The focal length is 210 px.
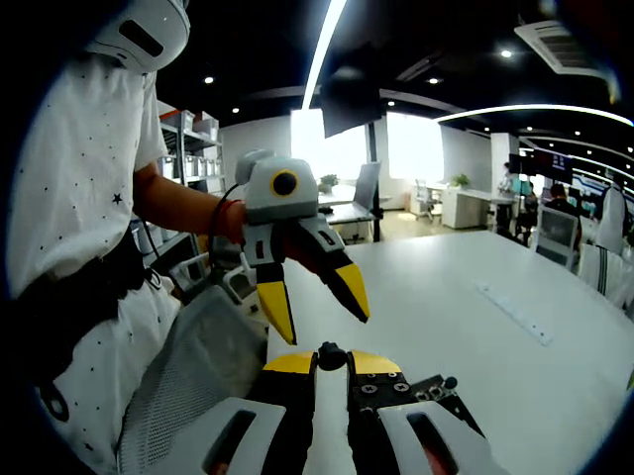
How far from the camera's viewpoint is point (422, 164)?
4.55m

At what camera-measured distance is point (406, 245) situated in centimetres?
84.8

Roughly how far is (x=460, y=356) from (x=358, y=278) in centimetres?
30.8

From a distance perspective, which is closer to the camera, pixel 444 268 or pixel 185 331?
pixel 185 331

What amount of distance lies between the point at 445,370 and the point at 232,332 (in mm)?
391

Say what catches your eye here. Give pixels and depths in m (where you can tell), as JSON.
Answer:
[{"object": "small dark rubber stopper", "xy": [331, 357], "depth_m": 0.112}, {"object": "mesh chair", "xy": [187, 376]}]

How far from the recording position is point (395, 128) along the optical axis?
165.42 inches

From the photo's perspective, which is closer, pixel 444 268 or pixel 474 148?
pixel 444 268

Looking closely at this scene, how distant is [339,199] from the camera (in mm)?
2495

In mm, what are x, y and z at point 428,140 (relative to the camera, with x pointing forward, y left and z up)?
(4352, -2576, 2852)

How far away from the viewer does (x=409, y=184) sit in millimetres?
4701

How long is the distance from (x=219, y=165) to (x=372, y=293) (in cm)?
313.3

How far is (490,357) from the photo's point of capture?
27.6cm

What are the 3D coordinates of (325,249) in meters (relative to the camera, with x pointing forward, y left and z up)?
(0.197, 0.002, 0.002)

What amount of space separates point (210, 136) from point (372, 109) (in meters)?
2.63

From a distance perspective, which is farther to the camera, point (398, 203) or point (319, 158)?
point (398, 203)

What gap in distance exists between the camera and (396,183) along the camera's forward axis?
4.67 meters

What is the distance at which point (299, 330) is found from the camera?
428 millimetres
